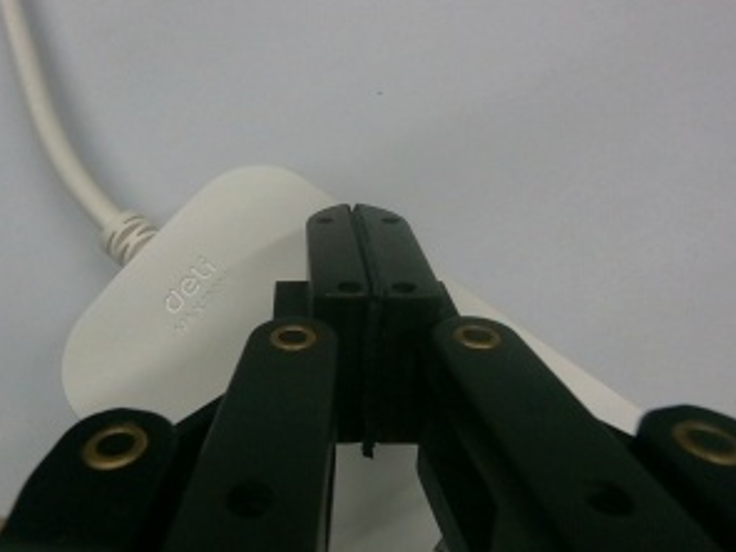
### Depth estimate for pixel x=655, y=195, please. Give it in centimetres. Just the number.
16.1

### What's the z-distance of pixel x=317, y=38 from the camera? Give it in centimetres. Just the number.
18.2

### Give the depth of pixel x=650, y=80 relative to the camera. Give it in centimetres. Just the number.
17.6

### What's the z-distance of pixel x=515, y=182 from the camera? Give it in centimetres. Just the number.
16.2

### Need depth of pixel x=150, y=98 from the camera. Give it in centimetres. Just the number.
17.4

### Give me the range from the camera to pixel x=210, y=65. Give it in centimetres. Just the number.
17.8

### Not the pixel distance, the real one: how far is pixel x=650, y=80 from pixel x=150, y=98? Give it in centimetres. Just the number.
15.9

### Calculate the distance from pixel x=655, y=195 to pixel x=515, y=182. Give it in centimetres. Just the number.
3.9

